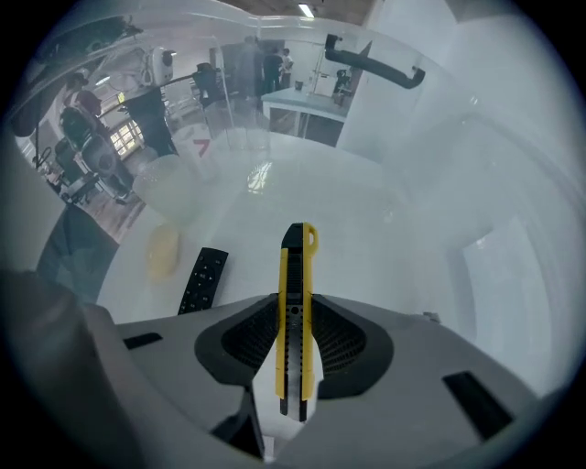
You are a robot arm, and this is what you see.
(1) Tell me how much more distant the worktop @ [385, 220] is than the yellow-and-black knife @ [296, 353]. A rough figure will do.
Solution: 19 cm.
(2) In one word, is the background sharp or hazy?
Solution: Hazy
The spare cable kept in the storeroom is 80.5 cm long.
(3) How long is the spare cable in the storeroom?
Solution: 80.5 cm
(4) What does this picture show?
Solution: A gripper holds a yellow-and-black utility knife above a white surface, with a black remote nearby and a room with people in the background.
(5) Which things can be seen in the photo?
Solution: A utility knife, a black remote, a pale rounded object, gripper fingers, a black handle, a table and some people.
